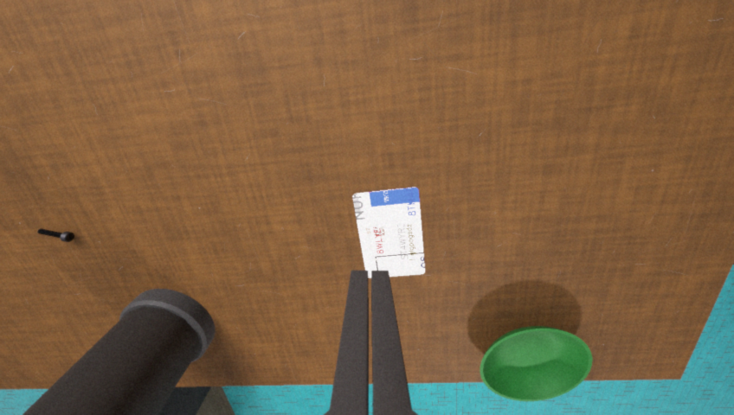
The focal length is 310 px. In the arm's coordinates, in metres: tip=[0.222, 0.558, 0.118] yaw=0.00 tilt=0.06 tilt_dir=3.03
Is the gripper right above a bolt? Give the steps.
Bolt: pixel (57, 234)
Going straight down, the gripper lands at: (381, 155)
Gap right in the picture ≈ -0.298 m
Gap up in the picture ≈ -0.077 m
Picture right, in the arm's axes = (cos(yaw), sin(yaw)) = (cos(0.00), sin(0.00)) = (1.000, 0.000)
Picture up, in the arm's axes = (-sin(yaw), cos(yaw)) = (0.000, 1.000)
Move = gap right × picture right + gap up × picture up = -0.298 × (1.000, 0.000) + (-0.077) × (0.000, 1.000) = (-0.298, -0.077) m
Goal = tip + move = (0.222, 0.558) + (-0.298, -0.077) = (-0.076, 0.481) m
Distance to move = √((-0.298)² + (-0.077)²) = 0.308 m
Lined up (within 0.02 m)? 0.308 ≥ 0.02, so no
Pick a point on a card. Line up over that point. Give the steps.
Card: pixel (390, 231)
Going straight down, the gripper lands at: (381, 155)
Gap right in the picture ≈ 0.009 m
Gap up in the picture ≈ -0.066 m
Picture right, in the arm's axes = (cos(yaw), sin(yaw)) = (cos(0.00), sin(0.00)) = (1.000, 0.000)
Picture up, in the arm's axes = (-sin(yaw), cos(yaw)) = (0.000, 1.000)
Move = gap right × picture right + gap up × picture up = 0.009 × (1.000, 0.000) + (-0.066) × (0.000, 1.000) = (0.009, -0.066) m
Goal = tip + move = (0.222, 0.558) + (0.009, -0.066) = (0.231, 0.492) m
Distance to move = √(0.009² + (-0.066)²) = 0.067 m
Lined up already (within 0.02 m)? 0.067 ≥ 0.02, so no
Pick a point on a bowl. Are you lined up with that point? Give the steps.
Bowl: pixel (535, 363)
Going straight down, the gripper lands at: (381, 155)
Gap right in the picture ≈ 0.161 m
Gap up in the picture ≈ -0.216 m
Picture right, in the arm's axes = (cos(yaw), sin(yaw)) = (cos(0.00), sin(0.00)) = (1.000, 0.000)
Picture up, in the arm's axes = (-sin(yaw), cos(yaw)) = (0.000, 1.000)
Move = gap right × picture right + gap up × picture up = 0.161 × (1.000, 0.000) + (-0.216) × (0.000, 1.000) = (0.161, -0.216) m
Goal = tip + move = (0.222, 0.558) + (0.161, -0.216) = (0.383, 0.342) m
Distance to move = √(0.161² + (-0.216)²) = 0.269 m
Lined up (within 0.02 m)? 0.269 ≥ 0.02, so no
